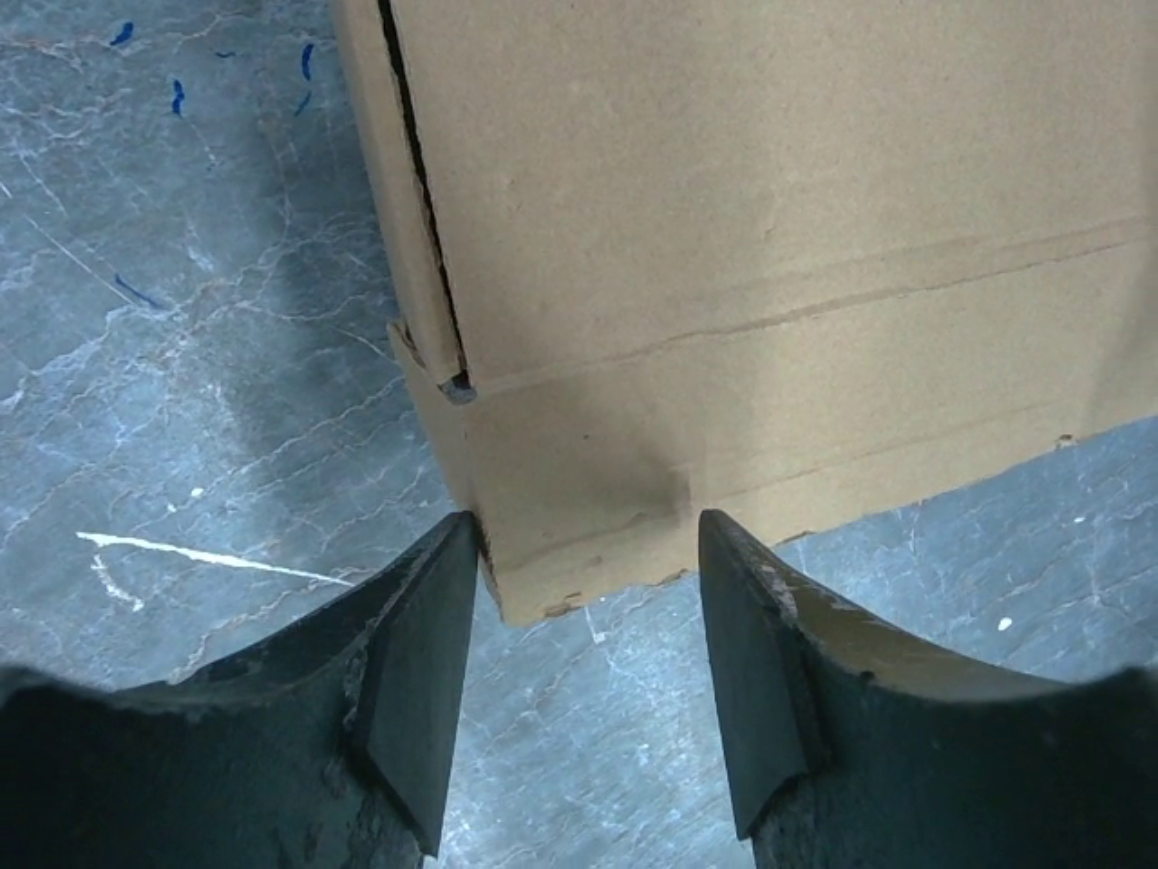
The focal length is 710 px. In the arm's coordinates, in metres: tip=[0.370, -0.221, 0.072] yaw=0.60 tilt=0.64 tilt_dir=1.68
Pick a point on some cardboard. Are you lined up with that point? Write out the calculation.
Cardboard: pixel (798, 267)
Spot straight below the gripper: (578, 524)
Error right in the picture ≈ 0.040 m
Error up in the picture ≈ 0.053 m
Picture right, in the arm's axes = (cos(yaw), sin(yaw)) = (cos(0.60), sin(0.60)) = (0.825, 0.565)
Picture up, in the arm's axes = (-sin(yaw), cos(yaw)) = (-0.565, 0.825)
Move = error right × picture right + error up × picture up = 0.040 × (0.825, 0.565) + 0.053 × (-0.565, 0.825) = (0.003, 0.066) m
New position = tip + move = (0.370, -0.221) + (0.003, 0.066) = (0.373, -0.155) m
Distance to move = √(0.003² + 0.066²) = 0.066 m
Lined up (within 0.02 m)? 0.066 ≥ 0.02, so no
